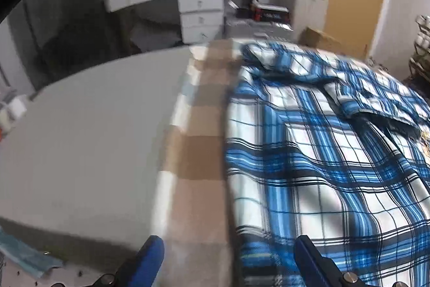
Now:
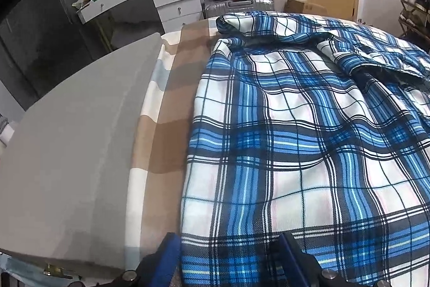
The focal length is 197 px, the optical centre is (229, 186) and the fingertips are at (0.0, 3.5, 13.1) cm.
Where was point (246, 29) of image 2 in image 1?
[267, 62]
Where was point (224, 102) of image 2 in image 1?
[254, 127]
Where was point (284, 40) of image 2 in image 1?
[297, 78]
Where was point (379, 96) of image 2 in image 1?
[374, 138]
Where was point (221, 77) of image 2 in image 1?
[248, 103]
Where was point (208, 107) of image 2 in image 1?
[243, 130]
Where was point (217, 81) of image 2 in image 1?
[247, 107]
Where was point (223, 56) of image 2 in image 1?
[248, 84]
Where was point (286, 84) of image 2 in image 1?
[294, 120]
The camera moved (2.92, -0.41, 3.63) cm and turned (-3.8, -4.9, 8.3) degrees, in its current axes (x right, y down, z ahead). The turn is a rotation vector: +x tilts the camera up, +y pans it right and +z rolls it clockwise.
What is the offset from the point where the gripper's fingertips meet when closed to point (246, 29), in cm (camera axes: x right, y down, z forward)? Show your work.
In image 1: (267, 62)
Lens distortion: significant, but it mostly cancels in the depth
Corrected for the turn = (267, 62) rotated by (3.8, 4.9, -8.3) degrees = (266, 35)
Parallax in x = 266 - 246 = 20 px
Pixels from centre = 266 - 229 = 37 px
Depth = (focal length * move right - pixels from centre * move ahead) / parallax = (197 * 2.92 - 37 * 3.63) / 20 = (575.24 - 134.31) / 20 = 440.93 / 20 = 22.0 cm
Right of the camera: about 2.5 cm
Down from the camera: about -22.8 cm
Offset = (right, down, depth) - fingertips = (2.5, -22.8, 22.0) - (0.0, 3.5, 13.1) = (2.5, -26.3, 8.9) cm
Between the fingers? no
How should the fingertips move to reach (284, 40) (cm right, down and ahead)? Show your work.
In image 1: (297, 78)
Lens distortion: too large to triangulate
Depth by eye: about 21.7 cm
Right of the camera: about 7.8 cm
Down from the camera: about -20.9 cm
Offset = (right, down, depth) - fingertips = (7.8, -20.9, 21.7) - (0.0, 3.5, 13.1) = (7.8, -24.4, 8.6) cm
Between the fingers? no
